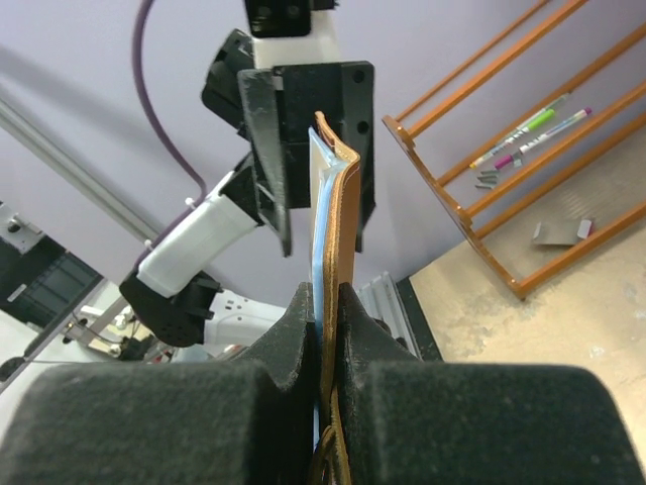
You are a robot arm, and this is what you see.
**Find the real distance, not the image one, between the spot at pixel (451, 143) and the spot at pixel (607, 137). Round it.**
26 cm

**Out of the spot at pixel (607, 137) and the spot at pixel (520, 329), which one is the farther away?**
the spot at pixel (607, 137)

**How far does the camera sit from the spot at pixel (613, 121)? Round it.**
68 cm

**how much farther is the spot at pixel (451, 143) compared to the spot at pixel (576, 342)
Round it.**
22 cm

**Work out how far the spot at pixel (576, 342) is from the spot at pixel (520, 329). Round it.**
8 cm

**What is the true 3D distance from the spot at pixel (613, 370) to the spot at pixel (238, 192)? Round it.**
46 cm

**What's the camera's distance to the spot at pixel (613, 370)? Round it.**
45 cm

